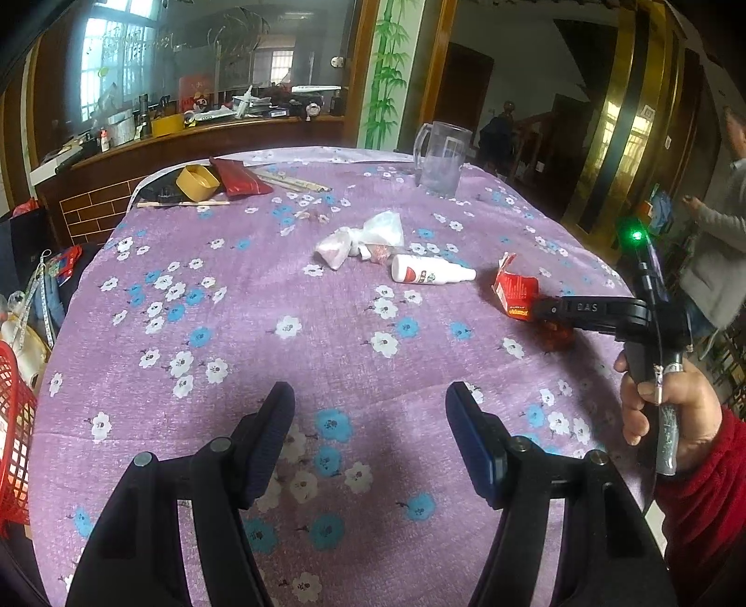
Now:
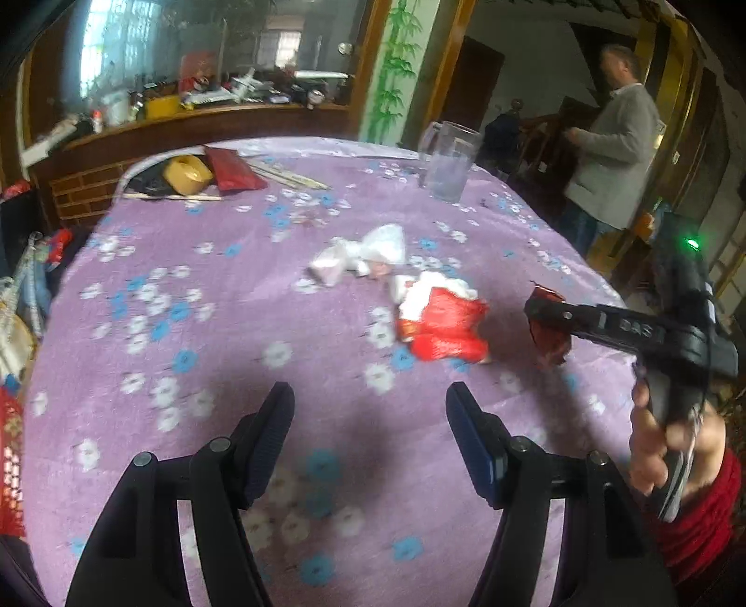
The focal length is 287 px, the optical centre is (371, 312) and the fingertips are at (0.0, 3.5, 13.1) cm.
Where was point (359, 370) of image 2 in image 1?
[365, 338]
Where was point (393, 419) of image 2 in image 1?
[399, 380]
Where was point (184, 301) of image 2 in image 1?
[198, 288]
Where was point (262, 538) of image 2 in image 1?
[271, 495]
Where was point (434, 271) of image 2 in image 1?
[433, 255]
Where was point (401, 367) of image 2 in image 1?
[405, 335]
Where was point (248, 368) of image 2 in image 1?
[260, 339]
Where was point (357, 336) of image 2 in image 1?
[362, 310]
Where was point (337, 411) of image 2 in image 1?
[344, 374]
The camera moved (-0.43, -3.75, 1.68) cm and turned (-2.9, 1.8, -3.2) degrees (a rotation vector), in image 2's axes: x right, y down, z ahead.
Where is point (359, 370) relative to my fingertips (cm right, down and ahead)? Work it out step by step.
In image 1: (365, 338)
Lens distortion: small
Without the rotation = (365, 338) rotated by (2.9, -1.8, 3.2) degrees = (355, 323)
Shift in y = 323 - 370 = -47 px
Pixels from centre = 323 - 312 = 11 px
Depth = (focal length × move down - pixels from centre × move ahead) / shift = (287 × (-3.75) - 11 × 1.68) / (-47) = (-1076.25 - 18.48) / (-47) = -1094.73 / (-47) = 23.3 cm
Right of the camera ≈ -1.0 cm
Down from the camera ≈ 4.9 cm
Offset = (right, down, depth) - fingertips = (-1.0, 4.9, 23.3) - (0.0, 3.5, 13.1) = (-1.0, 1.4, 10.2) cm
Between the fingers? no
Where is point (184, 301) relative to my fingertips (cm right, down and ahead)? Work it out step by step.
In image 1: (198, 288)
Lens distortion: too large to triangulate
Depth by eye ≈ 23.1 cm
Right of the camera ≈ -17.7 cm
Down from the camera ≈ -1.0 cm
Offset = (right, down, depth) - fingertips = (-17.7, -1.0, 23.1) - (0.0, 3.5, 13.1) = (-17.7, -4.5, 10.0) cm
Between the fingers? no
